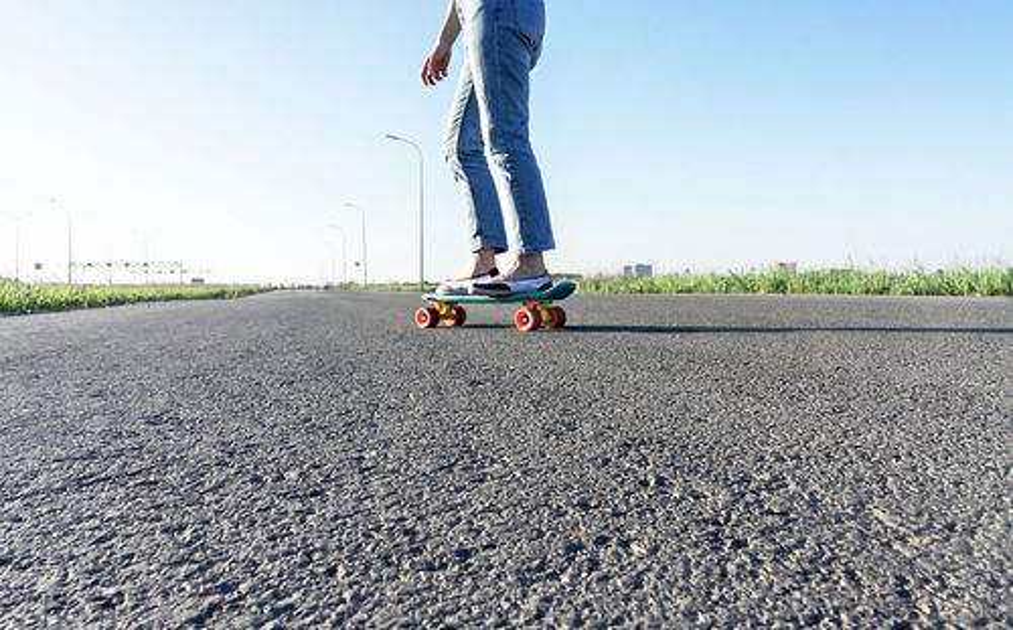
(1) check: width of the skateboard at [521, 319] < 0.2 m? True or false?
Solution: true
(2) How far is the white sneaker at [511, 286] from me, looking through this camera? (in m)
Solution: 2.96 m
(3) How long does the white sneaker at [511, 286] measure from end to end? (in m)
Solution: 0.27 m
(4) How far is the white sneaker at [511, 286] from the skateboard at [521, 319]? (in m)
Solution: 0.19 m
